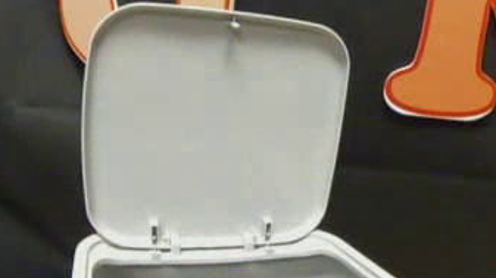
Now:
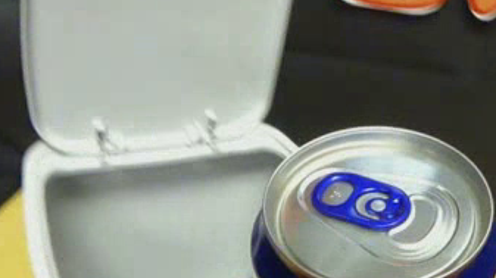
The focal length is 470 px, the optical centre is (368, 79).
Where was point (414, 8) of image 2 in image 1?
[467, 115]
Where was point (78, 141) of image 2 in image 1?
[133, 237]
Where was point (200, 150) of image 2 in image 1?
[255, 253]
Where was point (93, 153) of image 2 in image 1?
[146, 248]
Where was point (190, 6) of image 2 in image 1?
[246, 111]
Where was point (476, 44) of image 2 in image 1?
out of view
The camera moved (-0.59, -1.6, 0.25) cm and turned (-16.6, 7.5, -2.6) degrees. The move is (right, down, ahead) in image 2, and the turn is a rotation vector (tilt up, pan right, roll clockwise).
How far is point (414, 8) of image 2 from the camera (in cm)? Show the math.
Same point in image 1: (467, 115)
Lens distortion: too large to triangulate
Depth by eye: about 48.3 cm
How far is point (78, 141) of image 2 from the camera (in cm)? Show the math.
Same point in image 1: (133, 237)
Lens distortion: too large to triangulate
Depth by eye: about 30.7 cm
